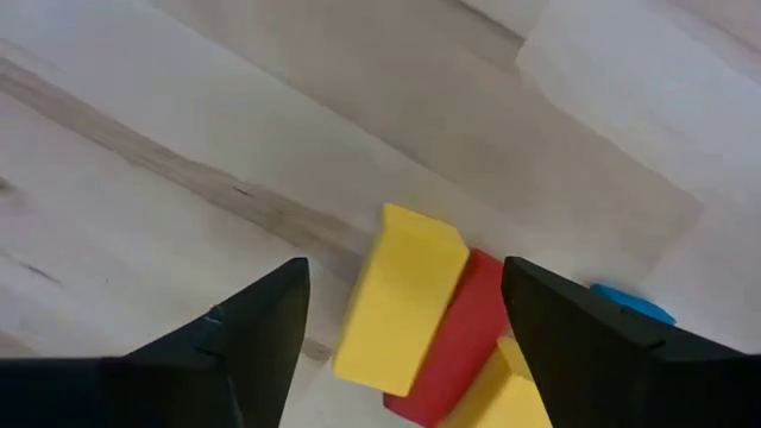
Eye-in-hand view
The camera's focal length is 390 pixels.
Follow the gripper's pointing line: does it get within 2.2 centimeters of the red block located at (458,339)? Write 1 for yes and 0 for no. 0
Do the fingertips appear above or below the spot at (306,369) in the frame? Above.
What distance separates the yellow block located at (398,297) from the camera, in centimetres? About 12.7 centimeters.
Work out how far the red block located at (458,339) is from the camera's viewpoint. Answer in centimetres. About 15.1 centimeters.
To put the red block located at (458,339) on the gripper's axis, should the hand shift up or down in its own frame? Down.
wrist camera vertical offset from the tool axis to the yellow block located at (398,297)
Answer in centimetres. 1.6 centimeters down.
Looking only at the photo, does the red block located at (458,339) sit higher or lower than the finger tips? Lower.
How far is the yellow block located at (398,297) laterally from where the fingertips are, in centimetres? 0.4 centimeters to the left.
